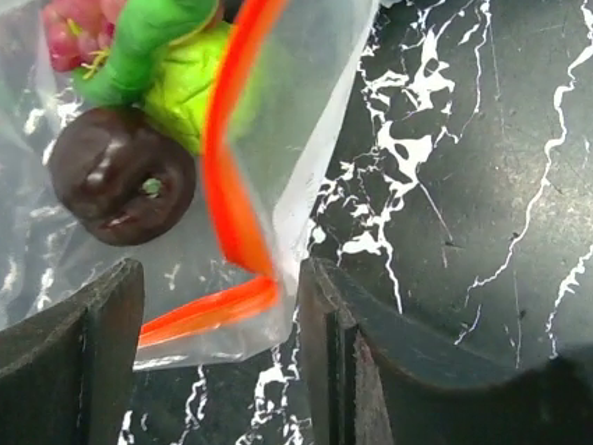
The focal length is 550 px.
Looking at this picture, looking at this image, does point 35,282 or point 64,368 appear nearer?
point 64,368

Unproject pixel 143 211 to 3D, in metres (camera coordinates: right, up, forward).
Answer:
(-0.074, 0.005, 0.258)

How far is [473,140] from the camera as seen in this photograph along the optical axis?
0.26 metres

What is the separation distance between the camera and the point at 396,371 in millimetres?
69

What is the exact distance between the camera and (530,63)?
0.26m

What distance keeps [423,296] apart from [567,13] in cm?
14.3

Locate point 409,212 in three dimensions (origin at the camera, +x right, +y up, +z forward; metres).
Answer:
(0.054, 0.005, 0.271)

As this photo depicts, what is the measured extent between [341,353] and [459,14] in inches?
9.01

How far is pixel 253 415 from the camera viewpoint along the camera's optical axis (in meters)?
0.29

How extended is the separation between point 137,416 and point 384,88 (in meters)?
0.23

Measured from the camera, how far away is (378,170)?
0.911 feet

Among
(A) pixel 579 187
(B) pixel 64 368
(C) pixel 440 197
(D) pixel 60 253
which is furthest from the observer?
(D) pixel 60 253

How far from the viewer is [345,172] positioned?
284mm

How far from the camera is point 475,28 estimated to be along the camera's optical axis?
0.27 meters

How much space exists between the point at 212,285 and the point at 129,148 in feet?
0.32

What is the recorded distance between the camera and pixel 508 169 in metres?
0.26

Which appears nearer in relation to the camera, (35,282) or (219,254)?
(219,254)

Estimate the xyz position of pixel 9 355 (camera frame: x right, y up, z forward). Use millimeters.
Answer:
(-43, -20, 78)

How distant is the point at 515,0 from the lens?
259mm

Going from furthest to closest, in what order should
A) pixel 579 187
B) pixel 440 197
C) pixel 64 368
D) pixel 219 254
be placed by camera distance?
pixel 219 254, pixel 440 197, pixel 579 187, pixel 64 368

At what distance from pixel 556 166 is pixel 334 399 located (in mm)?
197

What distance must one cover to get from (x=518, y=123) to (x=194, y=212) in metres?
0.17

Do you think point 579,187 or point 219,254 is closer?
point 579,187
